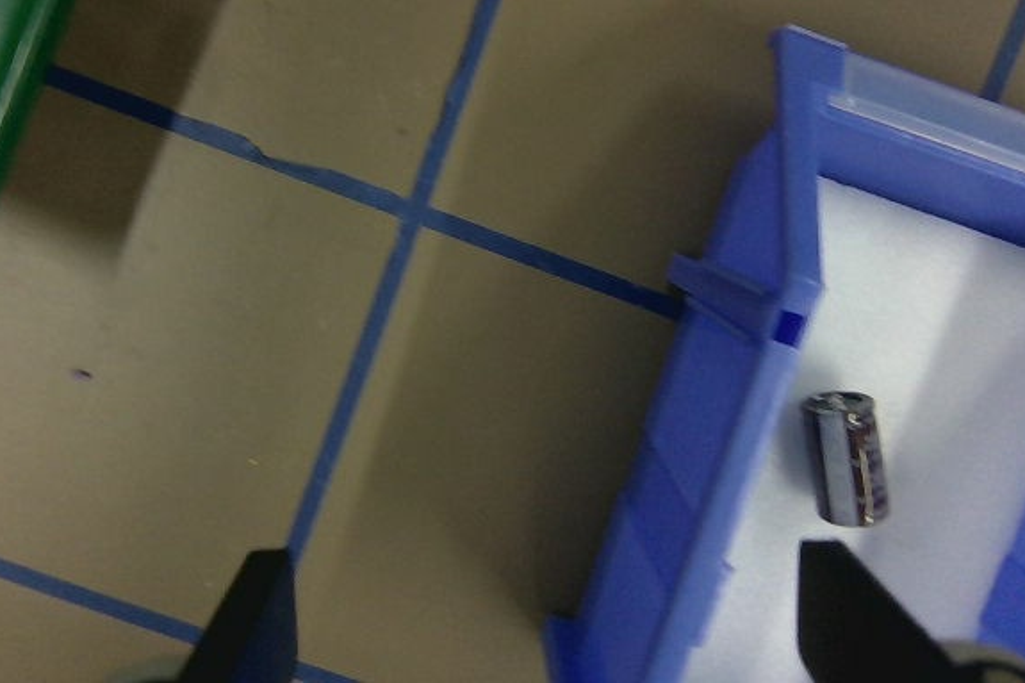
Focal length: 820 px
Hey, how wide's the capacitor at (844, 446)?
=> approximately 3 cm
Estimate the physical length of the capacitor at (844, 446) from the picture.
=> approximately 6 cm
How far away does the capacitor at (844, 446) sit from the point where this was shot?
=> approximately 37 cm
